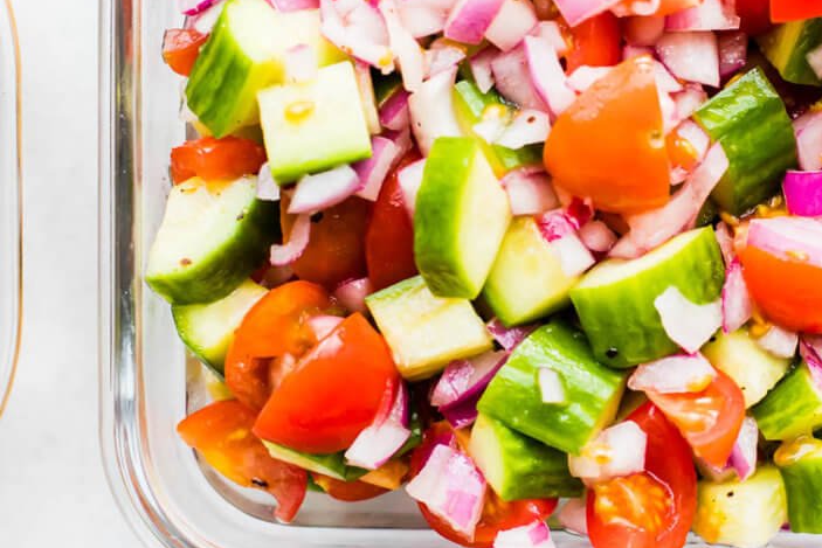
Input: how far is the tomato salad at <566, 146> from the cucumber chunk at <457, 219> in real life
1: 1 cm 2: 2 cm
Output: 2
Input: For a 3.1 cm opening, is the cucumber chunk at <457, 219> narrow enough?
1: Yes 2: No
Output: 1
